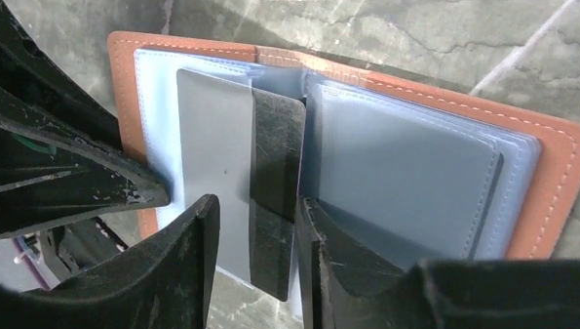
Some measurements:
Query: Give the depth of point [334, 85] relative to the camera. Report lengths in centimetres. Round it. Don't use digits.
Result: Thirteen centimetres
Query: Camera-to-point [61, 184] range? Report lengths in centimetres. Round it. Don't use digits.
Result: Seventeen centimetres
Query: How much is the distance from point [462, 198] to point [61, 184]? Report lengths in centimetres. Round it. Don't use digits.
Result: Fifteen centimetres
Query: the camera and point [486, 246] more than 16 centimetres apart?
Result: No
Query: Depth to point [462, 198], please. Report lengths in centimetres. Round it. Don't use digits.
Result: Twelve centimetres
